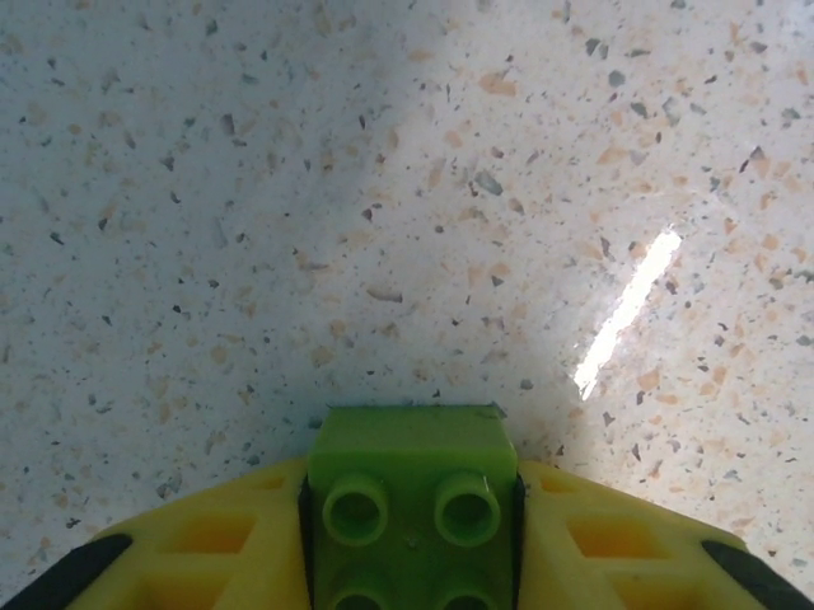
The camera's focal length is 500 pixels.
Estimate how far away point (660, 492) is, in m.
0.094
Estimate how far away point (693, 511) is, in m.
0.094
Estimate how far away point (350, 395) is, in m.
0.092
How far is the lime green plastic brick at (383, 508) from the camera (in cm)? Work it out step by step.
Real size ≈ 3.1 cm
Edge pixels: (312, 508), (511, 508)
Size in pixels = 511 - 312 = 199 px
Depth = focal length · real size / size in pixels = 500 · 3.1 / 199 = 7.8 cm
